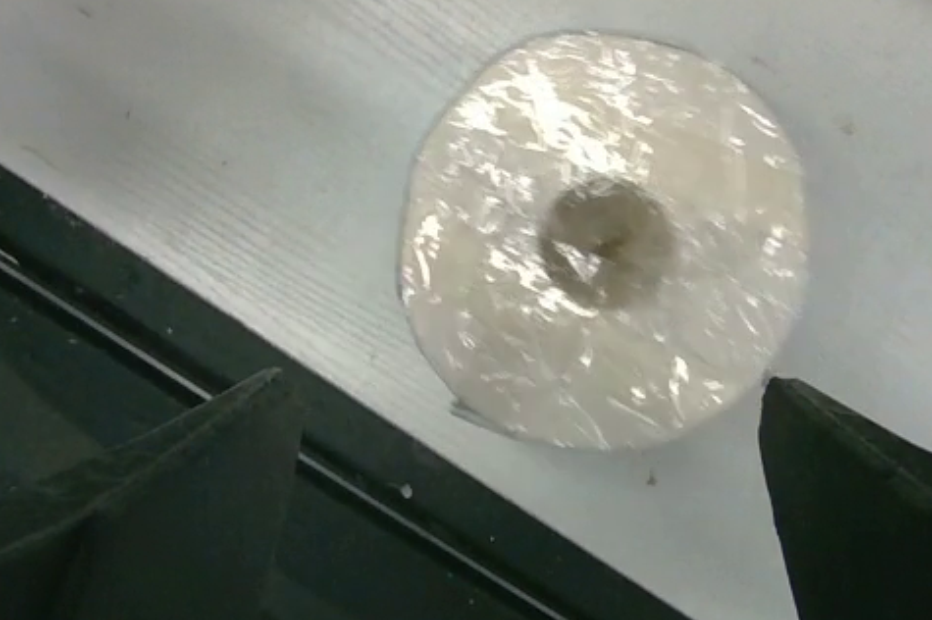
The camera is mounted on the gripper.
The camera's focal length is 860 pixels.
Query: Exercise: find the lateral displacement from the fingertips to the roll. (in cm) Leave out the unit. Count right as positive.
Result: 1.9
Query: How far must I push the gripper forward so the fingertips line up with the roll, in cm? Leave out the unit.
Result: 7.2
